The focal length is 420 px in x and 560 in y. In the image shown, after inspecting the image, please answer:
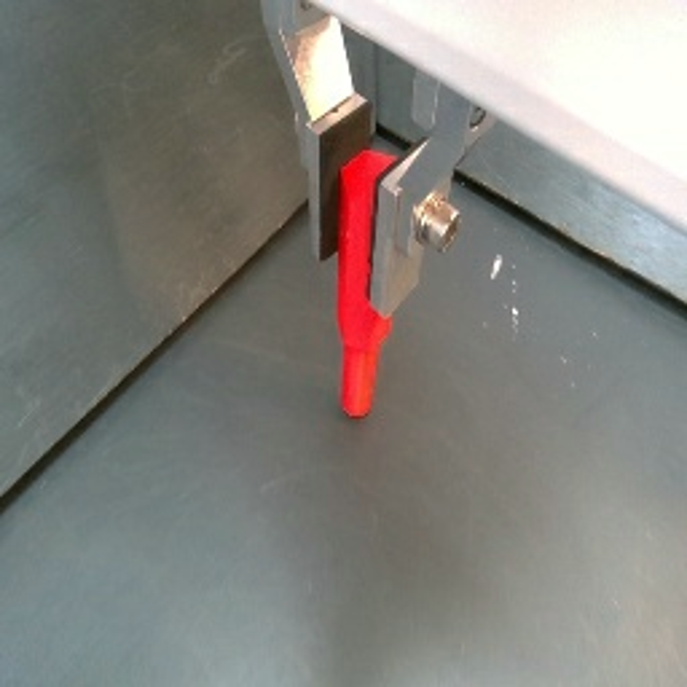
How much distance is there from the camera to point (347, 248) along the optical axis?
15.1cm

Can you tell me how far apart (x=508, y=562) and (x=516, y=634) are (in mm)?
21

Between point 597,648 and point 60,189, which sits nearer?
point 597,648

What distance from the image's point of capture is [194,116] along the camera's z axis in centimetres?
23.3

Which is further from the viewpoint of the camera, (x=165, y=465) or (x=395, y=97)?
(x=395, y=97)

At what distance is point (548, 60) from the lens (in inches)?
2.42

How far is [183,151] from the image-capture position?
0.755 feet

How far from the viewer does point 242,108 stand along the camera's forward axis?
251 millimetres

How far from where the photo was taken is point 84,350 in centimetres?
20.1

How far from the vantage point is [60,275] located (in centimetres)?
19.6

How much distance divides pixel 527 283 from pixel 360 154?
5.93 inches

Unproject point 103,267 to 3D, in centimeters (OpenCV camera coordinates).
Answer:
(-11.5, -3.0, 20.7)

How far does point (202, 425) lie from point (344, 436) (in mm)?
71

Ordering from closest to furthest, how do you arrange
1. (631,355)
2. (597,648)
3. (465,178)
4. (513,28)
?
1. (513,28)
2. (597,648)
3. (631,355)
4. (465,178)

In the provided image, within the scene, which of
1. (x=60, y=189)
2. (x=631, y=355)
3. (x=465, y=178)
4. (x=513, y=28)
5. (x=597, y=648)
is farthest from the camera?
(x=465, y=178)

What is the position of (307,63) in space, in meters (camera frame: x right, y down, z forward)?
(-0.008, -0.063, 0.123)

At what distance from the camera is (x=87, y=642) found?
16.4 cm

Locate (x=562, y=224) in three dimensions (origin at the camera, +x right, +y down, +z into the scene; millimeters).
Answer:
(143, -58, 262)

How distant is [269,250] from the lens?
0.870 feet

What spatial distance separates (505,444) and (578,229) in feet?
0.412

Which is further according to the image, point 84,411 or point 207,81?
point 207,81

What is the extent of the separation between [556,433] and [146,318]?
8.35 inches

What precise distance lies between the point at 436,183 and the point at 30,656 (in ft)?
0.644
